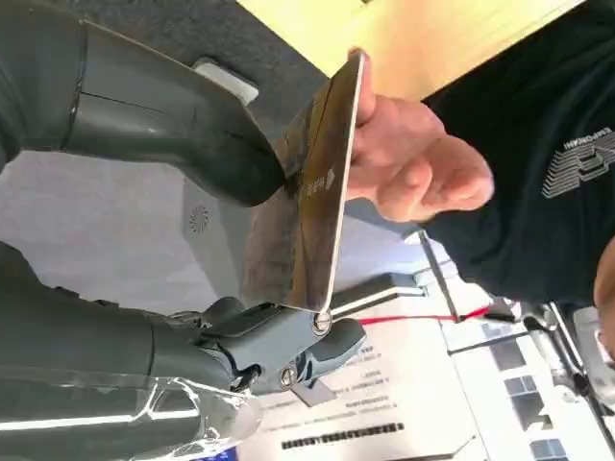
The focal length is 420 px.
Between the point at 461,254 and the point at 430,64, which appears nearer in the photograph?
the point at 430,64

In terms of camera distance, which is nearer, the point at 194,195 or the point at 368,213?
the point at 194,195

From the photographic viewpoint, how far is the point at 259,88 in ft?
5.446

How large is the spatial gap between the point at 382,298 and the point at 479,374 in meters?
1.717

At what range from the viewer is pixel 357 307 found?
595.8cm

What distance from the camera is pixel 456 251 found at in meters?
0.803

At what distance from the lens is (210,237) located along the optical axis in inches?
51.38

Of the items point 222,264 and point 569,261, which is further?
point 222,264

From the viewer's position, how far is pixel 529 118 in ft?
2.630

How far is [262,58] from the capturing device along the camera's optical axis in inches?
59.60

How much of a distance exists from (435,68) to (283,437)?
6465mm

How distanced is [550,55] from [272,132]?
1300mm

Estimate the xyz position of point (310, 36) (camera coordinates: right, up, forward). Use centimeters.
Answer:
(0.3, 20.4, 43.9)

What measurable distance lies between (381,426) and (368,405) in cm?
29.2

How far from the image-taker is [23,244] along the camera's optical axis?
2.286 m

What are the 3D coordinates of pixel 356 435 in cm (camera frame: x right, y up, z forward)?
(63.7, -274.9, 558.9)

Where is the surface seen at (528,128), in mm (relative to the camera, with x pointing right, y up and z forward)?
(403, 188, 796)

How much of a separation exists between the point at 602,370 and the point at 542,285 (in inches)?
44.32

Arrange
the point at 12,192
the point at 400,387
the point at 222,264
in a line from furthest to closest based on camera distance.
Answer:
the point at 400,387
the point at 12,192
the point at 222,264

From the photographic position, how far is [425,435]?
5.166m

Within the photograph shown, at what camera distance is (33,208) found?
198.0 centimetres

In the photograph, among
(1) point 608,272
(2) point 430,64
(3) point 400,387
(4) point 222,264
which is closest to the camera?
(2) point 430,64

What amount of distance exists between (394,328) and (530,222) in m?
5.052
